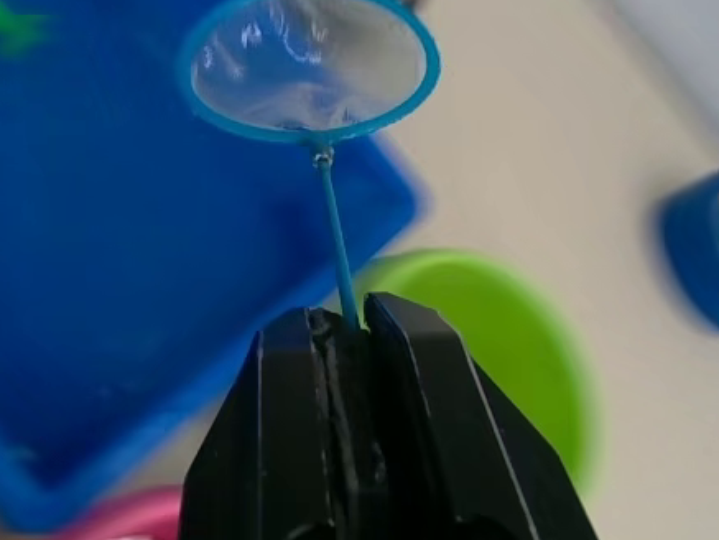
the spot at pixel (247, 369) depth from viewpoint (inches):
2.8
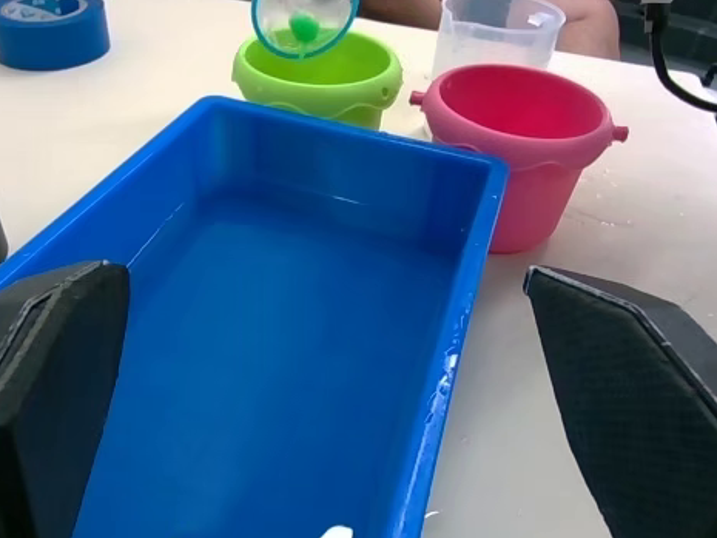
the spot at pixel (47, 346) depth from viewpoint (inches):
2.5
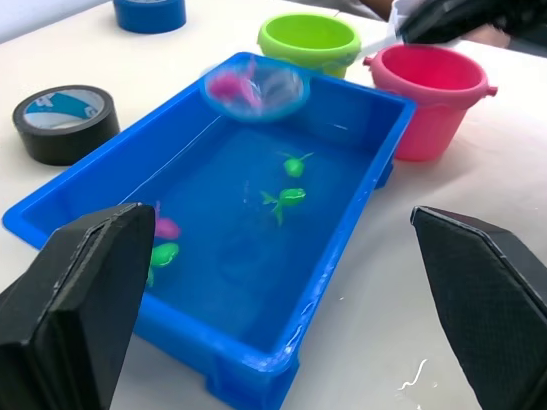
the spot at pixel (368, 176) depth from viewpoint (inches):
10.6
